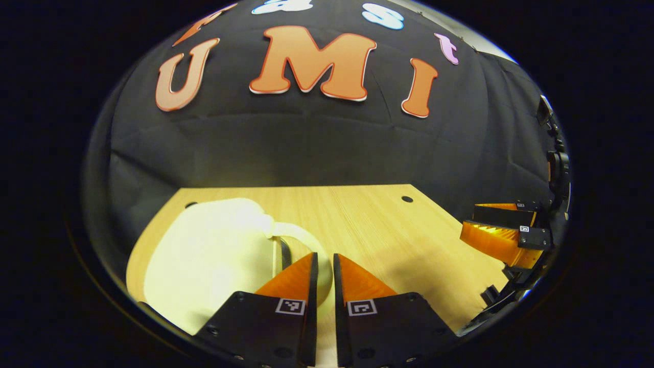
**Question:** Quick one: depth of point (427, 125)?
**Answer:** around 57.7 centimetres

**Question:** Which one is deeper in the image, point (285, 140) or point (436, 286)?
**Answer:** point (285, 140)

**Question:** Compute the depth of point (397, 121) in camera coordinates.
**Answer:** around 54.5 centimetres

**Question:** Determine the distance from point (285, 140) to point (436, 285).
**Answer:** around 65.6 centimetres

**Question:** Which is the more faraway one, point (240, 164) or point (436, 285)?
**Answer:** point (240, 164)

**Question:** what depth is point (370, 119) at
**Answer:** around 52.0 centimetres

